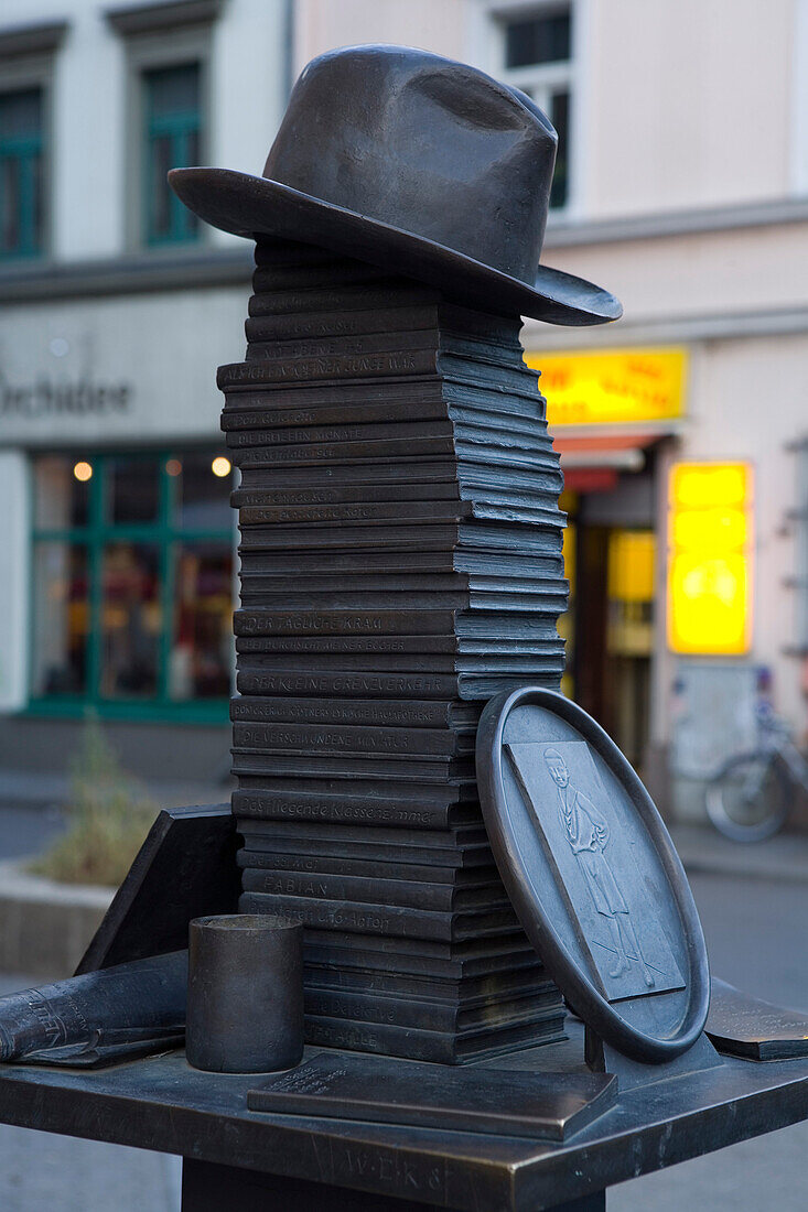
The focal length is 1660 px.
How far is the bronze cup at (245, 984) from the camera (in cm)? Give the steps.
Edge pixels: (244, 914), (244, 1073)
Physical size ≈ 23.0 cm
Apparent size = 1073 - 914 = 159 px
Depth = focal length × physical size / apparent size = 1660 × 23.0 / 159 = 240.1 cm
